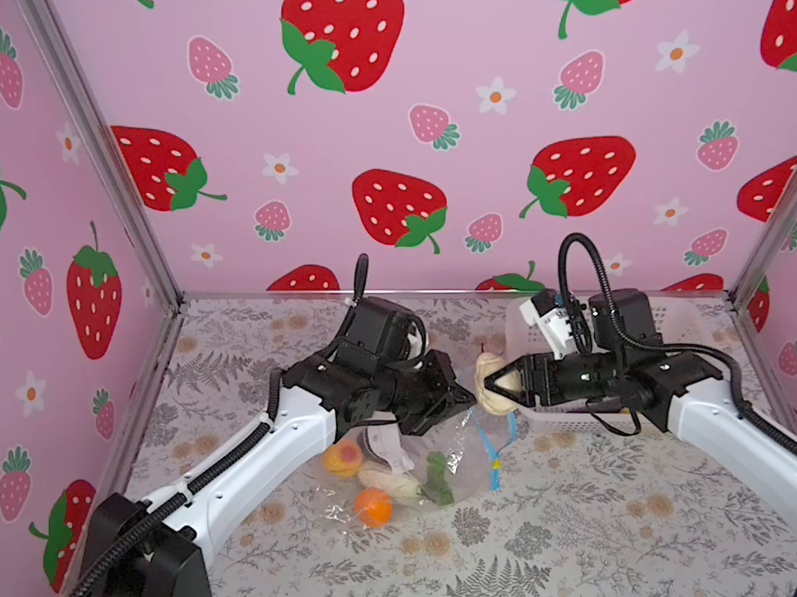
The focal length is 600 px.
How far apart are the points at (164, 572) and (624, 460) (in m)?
0.774
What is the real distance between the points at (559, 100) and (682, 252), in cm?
43.4
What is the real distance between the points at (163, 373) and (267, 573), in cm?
46.6
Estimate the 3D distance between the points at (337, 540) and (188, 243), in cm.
65.7
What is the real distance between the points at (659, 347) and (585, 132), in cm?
49.3
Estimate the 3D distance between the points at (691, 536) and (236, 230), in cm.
96.7
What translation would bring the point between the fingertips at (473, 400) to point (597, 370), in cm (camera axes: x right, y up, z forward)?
14.4, 4.2, -8.2
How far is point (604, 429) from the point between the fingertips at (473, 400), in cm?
17.2
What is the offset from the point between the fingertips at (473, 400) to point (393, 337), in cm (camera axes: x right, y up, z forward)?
-10.0, 8.1, -14.8
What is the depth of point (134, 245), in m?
1.133
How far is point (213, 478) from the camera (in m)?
0.487
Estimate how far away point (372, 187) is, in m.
1.091
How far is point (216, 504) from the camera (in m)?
0.472
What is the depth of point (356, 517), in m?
0.878
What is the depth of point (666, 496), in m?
0.959
